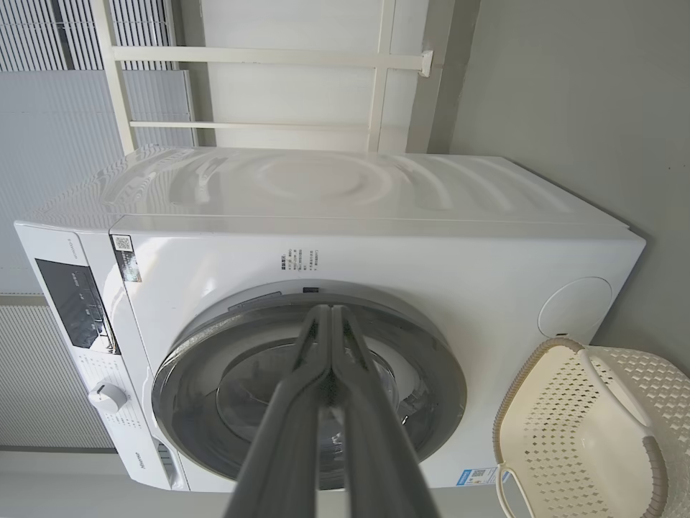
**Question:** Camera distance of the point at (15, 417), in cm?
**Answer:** 165.1

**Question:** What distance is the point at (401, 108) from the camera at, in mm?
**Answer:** 1137

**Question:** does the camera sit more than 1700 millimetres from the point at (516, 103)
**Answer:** No.

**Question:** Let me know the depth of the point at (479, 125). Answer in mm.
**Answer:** 928

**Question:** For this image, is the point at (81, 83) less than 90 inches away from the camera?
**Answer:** Yes.

